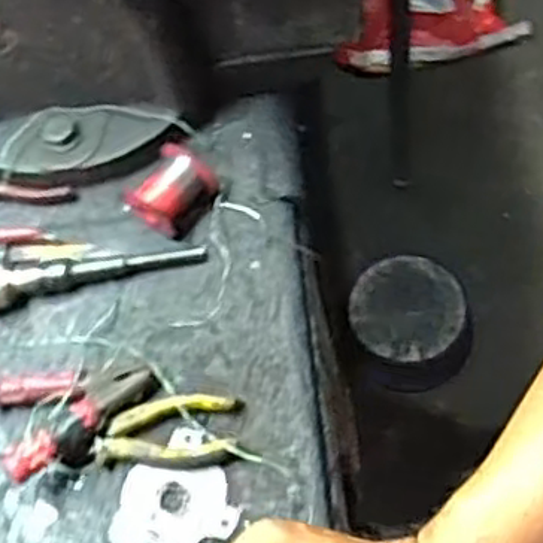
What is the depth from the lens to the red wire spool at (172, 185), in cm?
72.9
